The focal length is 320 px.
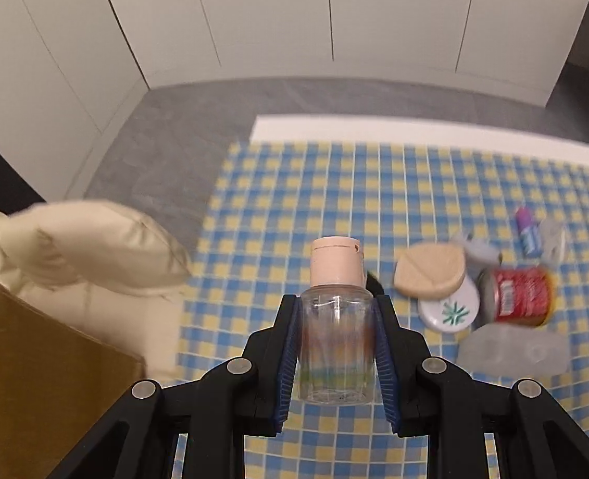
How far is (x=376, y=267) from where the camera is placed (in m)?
0.294

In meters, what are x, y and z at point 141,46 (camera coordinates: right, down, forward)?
(-0.691, -0.810, 1.091)

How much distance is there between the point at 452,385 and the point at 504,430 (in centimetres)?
2.0

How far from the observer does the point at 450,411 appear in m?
0.058

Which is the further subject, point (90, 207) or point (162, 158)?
point (162, 158)

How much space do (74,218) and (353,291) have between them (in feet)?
1.064

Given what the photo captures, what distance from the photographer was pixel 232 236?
1.091ft

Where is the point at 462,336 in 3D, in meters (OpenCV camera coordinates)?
(0.148, 0.089, 0.250)

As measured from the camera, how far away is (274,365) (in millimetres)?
82

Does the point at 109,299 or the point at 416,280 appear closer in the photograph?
the point at 416,280

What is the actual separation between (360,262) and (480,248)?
18.9 cm

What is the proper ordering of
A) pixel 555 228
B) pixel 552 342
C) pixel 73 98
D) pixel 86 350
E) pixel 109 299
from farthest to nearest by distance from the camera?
pixel 73 98 → pixel 109 299 → pixel 555 228 → pixel 86 350 → pixel 552 342

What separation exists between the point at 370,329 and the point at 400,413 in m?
0.044

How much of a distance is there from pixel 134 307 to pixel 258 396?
1.149 ft

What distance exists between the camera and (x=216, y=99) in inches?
45.91

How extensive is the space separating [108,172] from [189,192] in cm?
43.5

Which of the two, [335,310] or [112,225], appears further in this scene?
[112,225]

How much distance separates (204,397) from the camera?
68 millimetres

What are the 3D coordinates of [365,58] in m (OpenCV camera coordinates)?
(0.243, -0.660, 1.014)

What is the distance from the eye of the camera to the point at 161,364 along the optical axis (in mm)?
330

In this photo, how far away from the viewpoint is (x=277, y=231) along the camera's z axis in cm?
32.7

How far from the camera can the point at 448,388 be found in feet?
0.214

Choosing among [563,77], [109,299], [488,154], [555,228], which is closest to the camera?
[555,228]
